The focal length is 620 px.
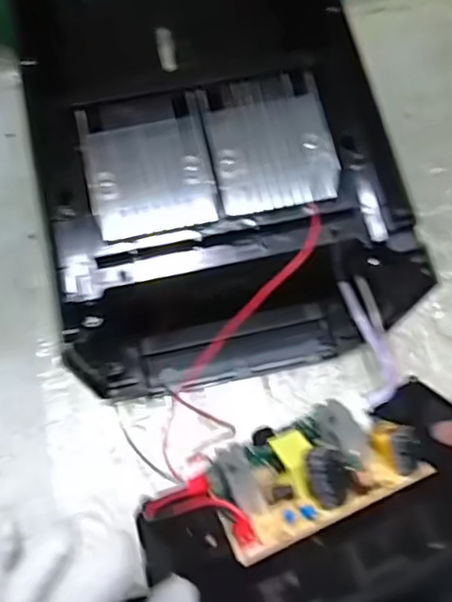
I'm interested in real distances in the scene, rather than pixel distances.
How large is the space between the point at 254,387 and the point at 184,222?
0.136 m

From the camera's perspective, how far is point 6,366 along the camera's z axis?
1.406 ft

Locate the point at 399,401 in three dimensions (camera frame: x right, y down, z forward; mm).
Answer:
(102, 60, 367)

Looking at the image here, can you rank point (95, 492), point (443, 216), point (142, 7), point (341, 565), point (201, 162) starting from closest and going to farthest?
point (341, 565) < point (201, 162) < point (95, 492) < point (443, 216) < point (142, 7)

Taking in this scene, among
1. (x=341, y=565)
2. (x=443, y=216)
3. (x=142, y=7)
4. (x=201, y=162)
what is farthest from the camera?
(x=142, y=7)

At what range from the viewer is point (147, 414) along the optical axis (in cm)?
41.9

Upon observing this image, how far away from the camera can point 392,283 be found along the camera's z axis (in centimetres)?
40.6

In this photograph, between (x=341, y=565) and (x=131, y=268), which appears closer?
(x=341, y=565)

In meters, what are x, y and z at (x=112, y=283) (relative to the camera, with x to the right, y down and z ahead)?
(-0.064, -0.010, 0.350)

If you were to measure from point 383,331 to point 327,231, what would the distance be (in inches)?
3.40

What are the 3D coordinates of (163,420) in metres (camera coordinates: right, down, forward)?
(-0.042, 0.081, 0.418)

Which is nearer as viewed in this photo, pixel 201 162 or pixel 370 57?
pixel 201 162

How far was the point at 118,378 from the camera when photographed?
1.353 ft

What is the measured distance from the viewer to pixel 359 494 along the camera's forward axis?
297 mm

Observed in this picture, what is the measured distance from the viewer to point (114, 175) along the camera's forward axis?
349 millimetres

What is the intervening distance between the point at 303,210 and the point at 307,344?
0.371ft

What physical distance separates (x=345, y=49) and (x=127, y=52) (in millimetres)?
253

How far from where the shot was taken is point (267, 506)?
1.001 ft

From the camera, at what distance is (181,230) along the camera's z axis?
1.163 ft

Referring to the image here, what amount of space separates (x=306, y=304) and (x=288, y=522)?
0.182 m

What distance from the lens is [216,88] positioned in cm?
36.0

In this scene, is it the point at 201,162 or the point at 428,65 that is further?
the point at 428,65

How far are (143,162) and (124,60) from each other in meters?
0.253
